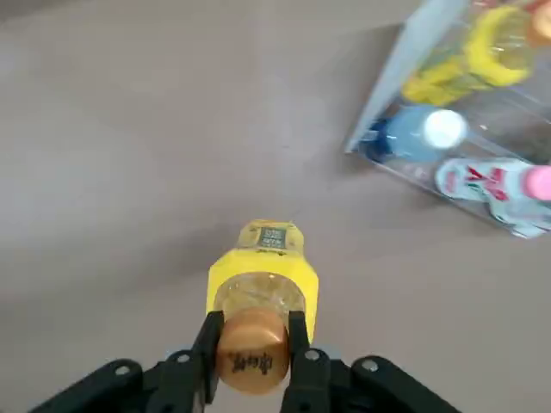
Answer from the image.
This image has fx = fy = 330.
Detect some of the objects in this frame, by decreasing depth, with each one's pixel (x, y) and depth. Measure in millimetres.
1. clear plastic bin: [515, 120]; 545 mm
2. bottle with pink cap: [516, 192]; 404 mm
3. blue bottle: [418, 132]; 359 mm

